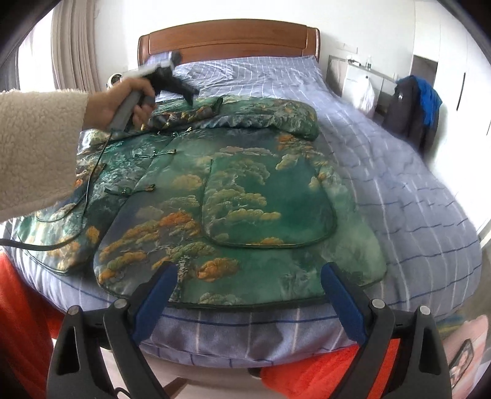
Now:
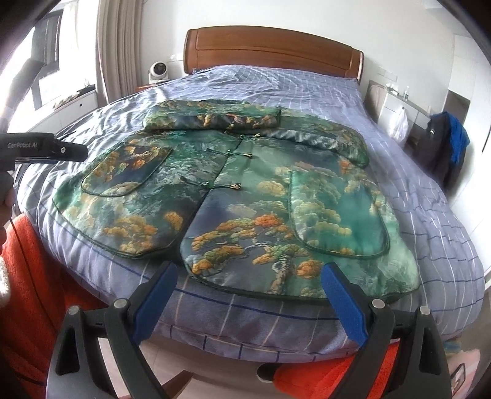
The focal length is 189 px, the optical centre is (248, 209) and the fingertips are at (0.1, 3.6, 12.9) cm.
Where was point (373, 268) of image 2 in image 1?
[313, 258]
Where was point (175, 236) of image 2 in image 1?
[92, 249]
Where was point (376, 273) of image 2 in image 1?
[316, 264]
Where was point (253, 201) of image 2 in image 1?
[164, 200]
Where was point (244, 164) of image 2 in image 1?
[165, 162]
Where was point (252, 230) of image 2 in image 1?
[156, 233]
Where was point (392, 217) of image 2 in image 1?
[340, 188]
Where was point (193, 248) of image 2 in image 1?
[100, 259]
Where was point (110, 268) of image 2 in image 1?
[60, 287]
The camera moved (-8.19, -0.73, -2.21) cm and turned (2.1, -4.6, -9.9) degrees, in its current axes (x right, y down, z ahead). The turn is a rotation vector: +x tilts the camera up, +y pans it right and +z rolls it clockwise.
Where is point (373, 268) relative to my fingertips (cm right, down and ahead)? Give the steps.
Match in image 1: (313, 258)
Lens distortion: too large to triangulate
Estimated depth ~ 17.2 cm
Right of the camera ~ 14.2 cm
Down from the camera ~ 6.6 cm
From the fingertips = (right, down, depth) - fingertips = (14.2, 6.6, 17.2) - (0.1, 3.6, 12.9) = (14.1, 3.0, 4.3) cm
Is that point where the fingertips would close? no
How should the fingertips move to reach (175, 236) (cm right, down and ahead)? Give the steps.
Match in image 1: (92, 249)
Lens distortion: too large to triangulate
Estimated depth ~ 17.4 cm
Right of the camera ~ -7.1 cm
Down from the camera ~ 2.6 cm
From the fingertips = (right, down, depth) - fingertips = (-7.1, 2.6, 17.4) - (0.1, 3.6, 12.9) = (-7.2, -1.0, 4.5) cm
Is that point where the fingertips would close? no
